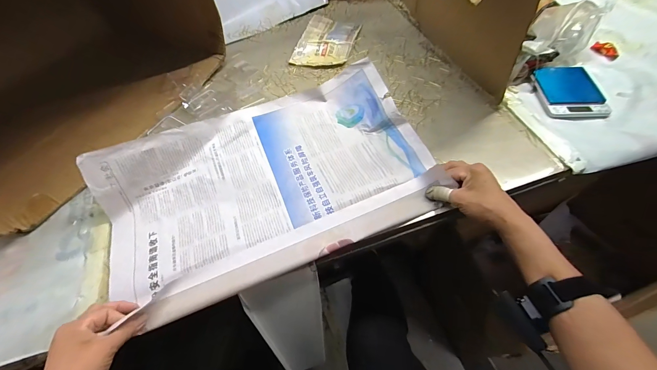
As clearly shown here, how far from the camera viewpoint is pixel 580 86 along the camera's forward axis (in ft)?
1.87

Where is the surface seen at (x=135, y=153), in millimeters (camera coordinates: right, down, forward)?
(-319, -52, 470)

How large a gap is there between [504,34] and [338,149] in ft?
1.09

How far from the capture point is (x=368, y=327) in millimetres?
539

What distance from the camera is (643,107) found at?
21.07 inches

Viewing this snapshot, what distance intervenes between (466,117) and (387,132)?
161 millimetres

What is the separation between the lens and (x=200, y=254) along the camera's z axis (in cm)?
43.2

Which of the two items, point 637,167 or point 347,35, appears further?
point 637,167

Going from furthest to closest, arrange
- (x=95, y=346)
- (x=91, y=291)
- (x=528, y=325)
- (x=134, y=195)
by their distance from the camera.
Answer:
(x=134, y=195) → (x=91, y=291) → (x=528, y=325) → (x=95, y=346)

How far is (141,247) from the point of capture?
456 mm

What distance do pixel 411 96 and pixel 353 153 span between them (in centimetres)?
19.6

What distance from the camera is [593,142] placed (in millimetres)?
501

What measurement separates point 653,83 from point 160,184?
96.3cm

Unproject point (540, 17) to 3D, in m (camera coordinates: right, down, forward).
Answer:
(0.450, -0.357, 0.604)

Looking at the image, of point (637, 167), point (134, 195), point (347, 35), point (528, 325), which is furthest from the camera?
point (637, 167)

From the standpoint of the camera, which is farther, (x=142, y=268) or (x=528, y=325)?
(x=142, y=268)

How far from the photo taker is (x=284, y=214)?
1.495 ft

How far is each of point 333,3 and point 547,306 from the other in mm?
886

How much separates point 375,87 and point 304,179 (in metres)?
0.22

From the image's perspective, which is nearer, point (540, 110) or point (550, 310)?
point (550, 310)

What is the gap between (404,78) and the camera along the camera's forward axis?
0.63 meters

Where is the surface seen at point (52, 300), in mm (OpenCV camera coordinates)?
(-406, 170, 418)

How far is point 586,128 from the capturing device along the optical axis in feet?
1.74
